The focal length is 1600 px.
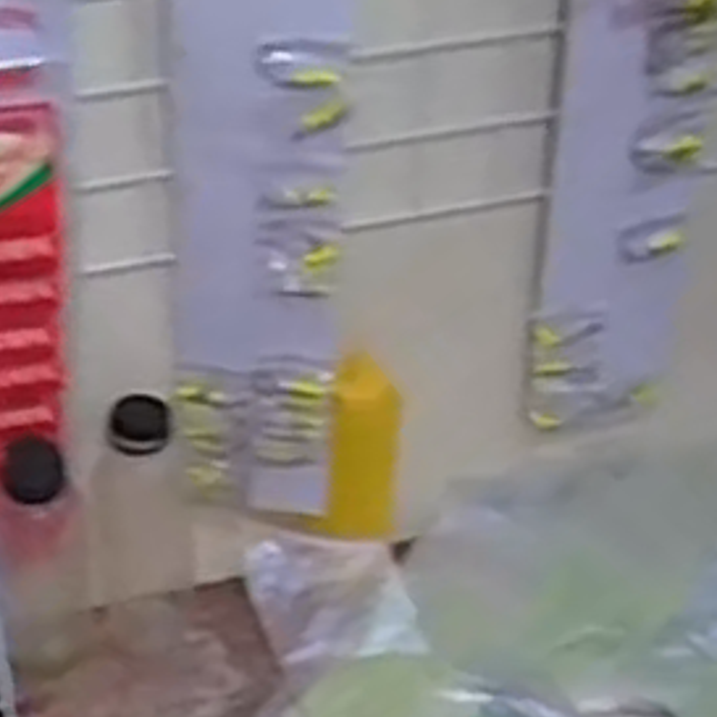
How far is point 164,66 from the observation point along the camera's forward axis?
2.973 ft

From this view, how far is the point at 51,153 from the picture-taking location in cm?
88.8

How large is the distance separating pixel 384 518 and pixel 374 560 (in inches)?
2.20

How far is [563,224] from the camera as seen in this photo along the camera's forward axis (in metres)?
1.070

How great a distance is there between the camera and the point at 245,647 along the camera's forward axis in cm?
109.7

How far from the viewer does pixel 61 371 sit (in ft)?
3.167

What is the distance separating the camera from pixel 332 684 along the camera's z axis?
1.065 m

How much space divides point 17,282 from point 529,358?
384 millimetres

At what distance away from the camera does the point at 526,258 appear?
1.083 meters

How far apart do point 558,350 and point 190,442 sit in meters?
0.273

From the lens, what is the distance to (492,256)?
42.30 inches

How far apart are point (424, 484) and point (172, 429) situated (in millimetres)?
218

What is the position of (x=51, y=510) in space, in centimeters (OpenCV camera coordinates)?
(-19.2, 9.5, 98.5)

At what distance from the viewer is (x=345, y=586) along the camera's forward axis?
1092mm

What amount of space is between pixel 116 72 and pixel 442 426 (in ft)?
1.228

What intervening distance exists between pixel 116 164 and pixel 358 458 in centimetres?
28.1

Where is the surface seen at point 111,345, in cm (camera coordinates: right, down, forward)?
(-15.3, -0.8, 98.4)

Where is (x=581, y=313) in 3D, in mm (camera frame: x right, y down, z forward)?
(153, -30, 1123)
